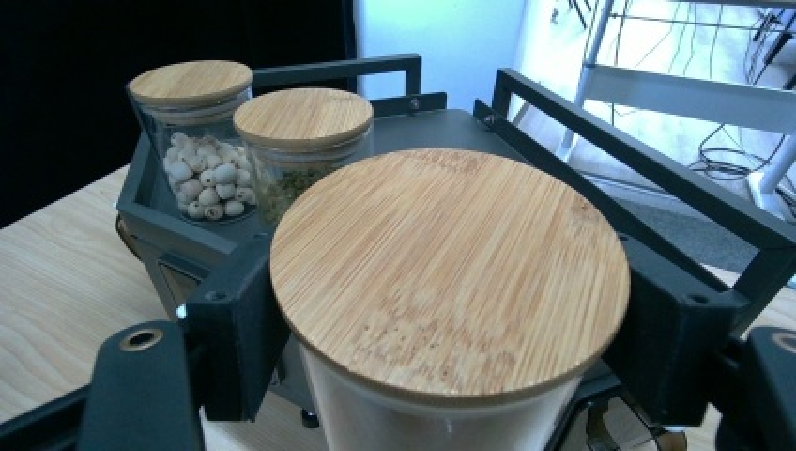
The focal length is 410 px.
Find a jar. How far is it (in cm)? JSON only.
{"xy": [305, 126], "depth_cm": 18.3}
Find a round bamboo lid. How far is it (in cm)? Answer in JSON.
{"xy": [451, 275], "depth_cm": 6.1}
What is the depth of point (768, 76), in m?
2.381
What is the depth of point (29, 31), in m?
0.947
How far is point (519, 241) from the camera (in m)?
0.066
